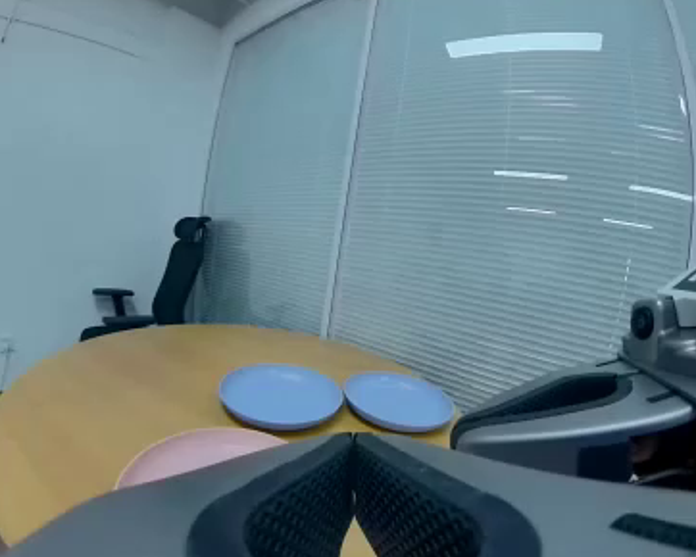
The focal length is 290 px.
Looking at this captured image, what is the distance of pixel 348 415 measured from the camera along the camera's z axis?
561mm

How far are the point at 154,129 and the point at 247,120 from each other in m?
0.64

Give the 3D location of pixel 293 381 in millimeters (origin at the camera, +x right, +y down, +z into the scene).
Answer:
(-131, 244, 659)

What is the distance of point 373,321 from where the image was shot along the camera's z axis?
3.546ft

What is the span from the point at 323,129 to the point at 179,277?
1.13 metres

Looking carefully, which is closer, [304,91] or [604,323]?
[604,323]

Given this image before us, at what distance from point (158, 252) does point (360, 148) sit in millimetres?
1510

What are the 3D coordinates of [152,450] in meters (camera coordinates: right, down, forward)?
(-0.266, 0.230, 0.314)

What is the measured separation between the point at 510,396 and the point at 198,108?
233.0cm

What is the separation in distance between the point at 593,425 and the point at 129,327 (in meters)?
1.62

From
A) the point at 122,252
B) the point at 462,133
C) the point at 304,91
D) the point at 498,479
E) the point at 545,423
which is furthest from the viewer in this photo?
the point at 122,252

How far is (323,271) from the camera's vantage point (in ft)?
4.02

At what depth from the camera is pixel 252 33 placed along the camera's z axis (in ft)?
5.36

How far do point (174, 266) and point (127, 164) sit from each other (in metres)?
0.71

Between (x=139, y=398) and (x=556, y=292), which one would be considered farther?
(x=556, y=292)

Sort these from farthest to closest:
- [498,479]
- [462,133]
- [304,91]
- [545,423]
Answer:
[304,91], [462,133], [545,423], [498,479]

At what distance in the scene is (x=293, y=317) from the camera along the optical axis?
1327mm

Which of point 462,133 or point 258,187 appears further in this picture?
point 258,187

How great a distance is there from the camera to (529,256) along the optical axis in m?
0.78

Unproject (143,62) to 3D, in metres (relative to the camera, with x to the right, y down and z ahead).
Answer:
(-1.311, -1.411, 1.416)

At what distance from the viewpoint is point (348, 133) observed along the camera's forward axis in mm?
1162

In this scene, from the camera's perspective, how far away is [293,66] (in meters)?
1.39

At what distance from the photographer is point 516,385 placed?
2.544 feet
